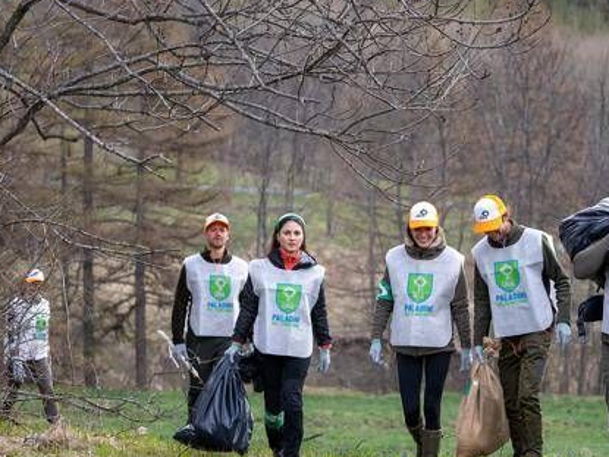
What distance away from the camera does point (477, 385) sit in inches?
403

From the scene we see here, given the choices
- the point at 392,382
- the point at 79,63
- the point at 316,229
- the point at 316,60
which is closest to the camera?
the point at 316,60

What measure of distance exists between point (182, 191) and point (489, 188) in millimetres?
13407

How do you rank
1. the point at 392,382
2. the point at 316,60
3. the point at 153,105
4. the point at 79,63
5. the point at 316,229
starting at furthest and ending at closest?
1. the point at 316,229
2. the point at 392,382
3. the point at 79,63
4. the point at 153,105
5. the point at 316,60

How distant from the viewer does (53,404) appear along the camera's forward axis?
1329cm

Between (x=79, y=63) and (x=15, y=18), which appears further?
(x=79, y=63)

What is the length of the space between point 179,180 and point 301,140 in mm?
11837

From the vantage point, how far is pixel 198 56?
10.4 m

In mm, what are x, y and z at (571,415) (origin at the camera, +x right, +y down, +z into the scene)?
(5915, 4132, 30430)

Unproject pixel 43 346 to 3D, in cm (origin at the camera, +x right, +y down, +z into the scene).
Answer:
(-265, 119, 1424)

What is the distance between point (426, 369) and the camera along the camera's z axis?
10602 mm

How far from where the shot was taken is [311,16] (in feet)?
38.5

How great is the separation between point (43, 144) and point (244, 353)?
2311 centimetres

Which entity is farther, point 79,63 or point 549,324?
point 79,63

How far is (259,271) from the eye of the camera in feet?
35.9

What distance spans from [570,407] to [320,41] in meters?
24.9

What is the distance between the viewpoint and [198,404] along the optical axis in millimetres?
10224

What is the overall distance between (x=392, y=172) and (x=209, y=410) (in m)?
2.25

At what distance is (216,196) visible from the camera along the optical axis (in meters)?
37.2

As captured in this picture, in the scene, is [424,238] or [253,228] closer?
[424,238]

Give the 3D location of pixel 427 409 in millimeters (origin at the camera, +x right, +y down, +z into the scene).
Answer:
(937, 1372, 10489)

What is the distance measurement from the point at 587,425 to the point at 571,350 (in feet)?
72.4

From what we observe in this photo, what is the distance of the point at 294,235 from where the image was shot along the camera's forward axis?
35.6ft
